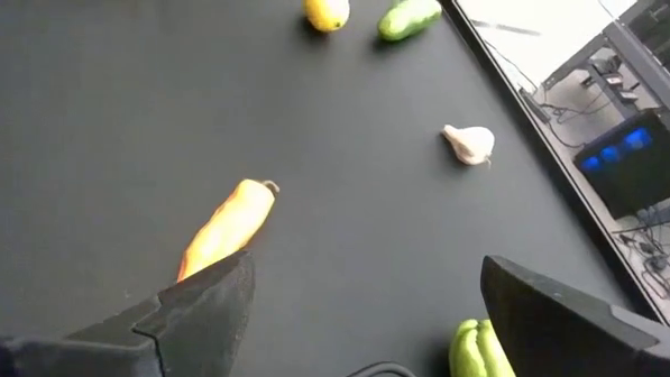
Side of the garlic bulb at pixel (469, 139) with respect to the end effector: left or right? right
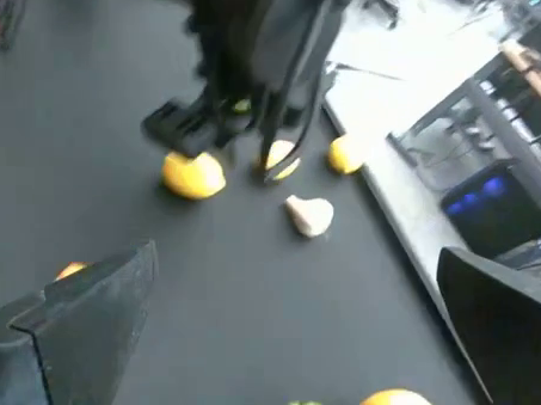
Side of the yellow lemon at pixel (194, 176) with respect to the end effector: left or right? left
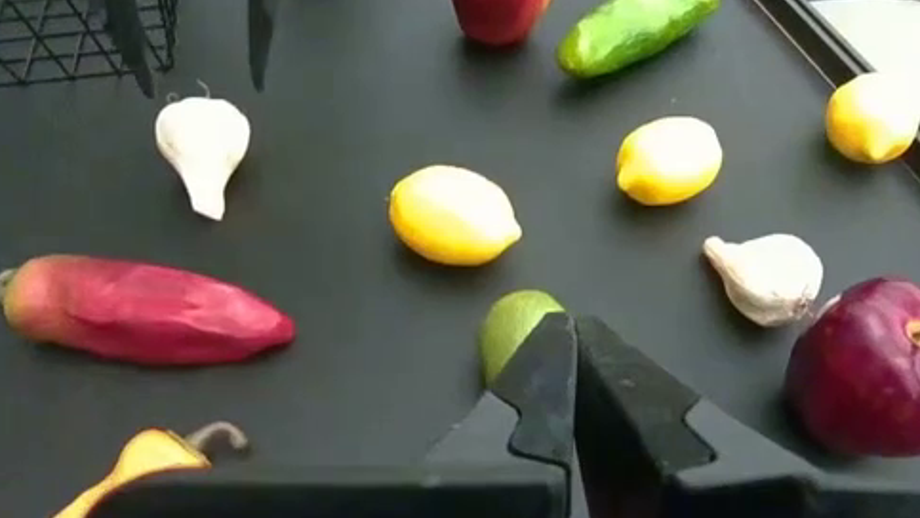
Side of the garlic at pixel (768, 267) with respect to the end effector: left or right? right
